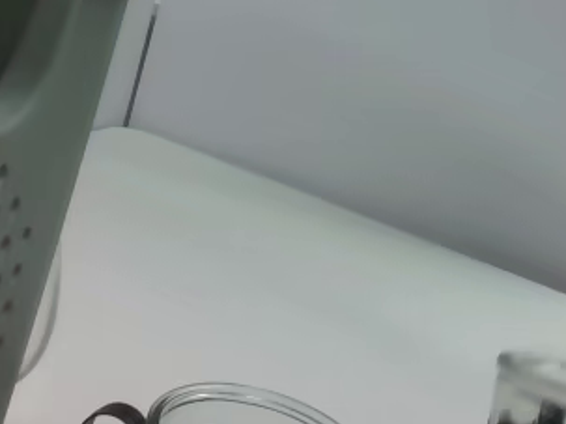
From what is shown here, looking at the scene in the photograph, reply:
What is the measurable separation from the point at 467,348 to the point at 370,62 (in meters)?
0.271

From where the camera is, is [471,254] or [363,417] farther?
[471,254]

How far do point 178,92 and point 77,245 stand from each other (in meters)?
0.278

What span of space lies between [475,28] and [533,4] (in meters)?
0.044

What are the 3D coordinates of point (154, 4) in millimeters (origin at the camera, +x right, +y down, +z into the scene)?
(-99, -159, 867)

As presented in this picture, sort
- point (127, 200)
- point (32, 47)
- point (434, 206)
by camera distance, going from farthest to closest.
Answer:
point (434, 206) > point (127, 200) > point (32, 47)

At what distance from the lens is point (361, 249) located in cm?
76.2

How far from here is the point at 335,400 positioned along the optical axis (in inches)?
21.04

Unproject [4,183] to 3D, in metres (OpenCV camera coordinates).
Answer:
(-0.064, -0.007, 0.263)

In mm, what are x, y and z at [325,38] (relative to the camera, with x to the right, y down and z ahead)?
(32, -130, 841)

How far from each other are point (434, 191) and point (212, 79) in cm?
19.0

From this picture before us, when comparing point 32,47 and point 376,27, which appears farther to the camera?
point 376,27

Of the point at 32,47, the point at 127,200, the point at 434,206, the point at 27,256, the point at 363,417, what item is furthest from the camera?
the point at 434,206

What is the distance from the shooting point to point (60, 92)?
266mm

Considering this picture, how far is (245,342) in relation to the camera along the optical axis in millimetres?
566

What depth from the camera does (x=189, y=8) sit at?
86.3 cm

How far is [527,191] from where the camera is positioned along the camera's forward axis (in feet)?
2.711

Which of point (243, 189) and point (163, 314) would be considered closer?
point (163, 314)

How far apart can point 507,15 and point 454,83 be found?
6.1cm

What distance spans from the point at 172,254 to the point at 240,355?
0.118 meters

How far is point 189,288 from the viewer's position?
0.610 m

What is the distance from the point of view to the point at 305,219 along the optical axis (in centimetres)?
79.0

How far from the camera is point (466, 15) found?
2.665 ft
